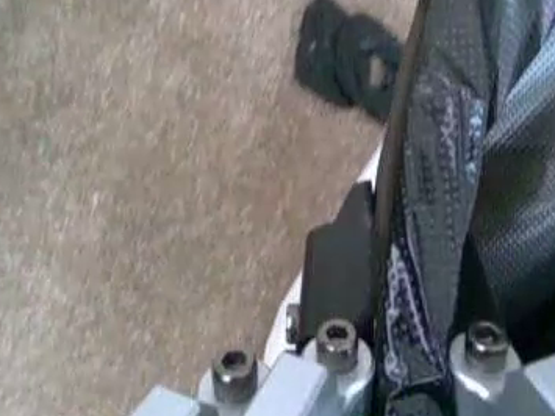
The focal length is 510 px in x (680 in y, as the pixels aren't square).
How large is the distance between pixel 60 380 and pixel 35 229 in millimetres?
65

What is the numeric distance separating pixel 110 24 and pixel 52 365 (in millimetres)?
158

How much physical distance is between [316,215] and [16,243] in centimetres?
18.4

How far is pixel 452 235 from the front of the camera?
0.089 meters

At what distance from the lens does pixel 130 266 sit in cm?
31.3

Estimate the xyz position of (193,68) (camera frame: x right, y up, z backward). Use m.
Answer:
(-0.055, 0.070, -0.345)

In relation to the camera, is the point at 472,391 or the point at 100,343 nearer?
the point at 472,391

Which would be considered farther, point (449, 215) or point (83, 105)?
point (83, 105)

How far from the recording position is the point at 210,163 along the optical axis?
33.9 cm

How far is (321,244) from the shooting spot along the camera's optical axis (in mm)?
112

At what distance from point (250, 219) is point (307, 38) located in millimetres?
113

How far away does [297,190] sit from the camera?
0.357m

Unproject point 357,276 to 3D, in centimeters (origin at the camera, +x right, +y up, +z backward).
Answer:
(1.7, -1.1, -10.3)

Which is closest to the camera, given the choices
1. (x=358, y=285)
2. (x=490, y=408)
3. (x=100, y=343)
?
(x=490, y=408)

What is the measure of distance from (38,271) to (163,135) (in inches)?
3.67

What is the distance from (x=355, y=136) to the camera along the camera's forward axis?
1.239 ft

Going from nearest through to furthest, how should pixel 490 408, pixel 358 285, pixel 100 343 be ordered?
pixel 490 408 < pixel 358 285 < pixel 100 343

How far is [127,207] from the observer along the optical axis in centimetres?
31.8

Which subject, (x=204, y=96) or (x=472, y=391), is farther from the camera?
(x=204, y=96)

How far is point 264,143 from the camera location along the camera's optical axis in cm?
35.4

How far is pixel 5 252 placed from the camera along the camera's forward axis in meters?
0.294

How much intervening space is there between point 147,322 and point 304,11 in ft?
0.656

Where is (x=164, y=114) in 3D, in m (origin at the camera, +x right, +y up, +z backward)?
(-0.071, 0.044, -0.334)
